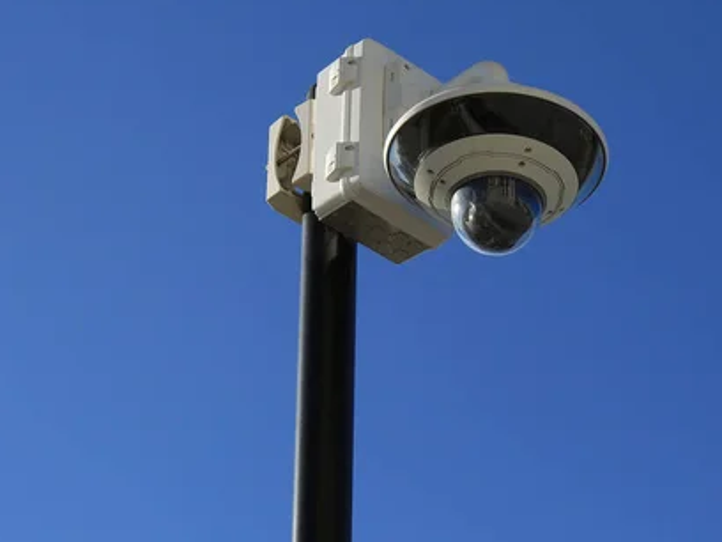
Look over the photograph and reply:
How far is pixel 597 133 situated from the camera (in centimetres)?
354

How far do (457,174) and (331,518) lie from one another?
2.55 feet

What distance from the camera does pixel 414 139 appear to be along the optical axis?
11.5ft

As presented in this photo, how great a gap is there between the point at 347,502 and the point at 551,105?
0.94m

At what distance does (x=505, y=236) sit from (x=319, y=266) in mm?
487

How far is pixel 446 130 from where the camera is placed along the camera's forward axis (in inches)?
138

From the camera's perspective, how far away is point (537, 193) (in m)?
3.55

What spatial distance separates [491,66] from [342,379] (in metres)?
0.77

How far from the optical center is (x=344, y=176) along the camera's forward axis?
380cm

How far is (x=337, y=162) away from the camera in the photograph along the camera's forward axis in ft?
12.5

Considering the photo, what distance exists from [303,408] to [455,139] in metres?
0.66

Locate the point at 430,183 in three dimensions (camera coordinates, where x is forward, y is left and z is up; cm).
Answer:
(357, -15, 19)

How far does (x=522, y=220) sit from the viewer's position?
3520 mm

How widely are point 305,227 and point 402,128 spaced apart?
0.50 m

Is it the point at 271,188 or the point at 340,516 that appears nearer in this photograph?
the point at 340,516

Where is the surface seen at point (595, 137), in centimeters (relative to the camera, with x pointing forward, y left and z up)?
(354, -51, 29)

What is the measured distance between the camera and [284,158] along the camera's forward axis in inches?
161

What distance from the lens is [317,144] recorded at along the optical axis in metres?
3.94

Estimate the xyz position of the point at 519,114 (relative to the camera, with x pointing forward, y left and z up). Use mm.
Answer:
(3471, -335, 331)
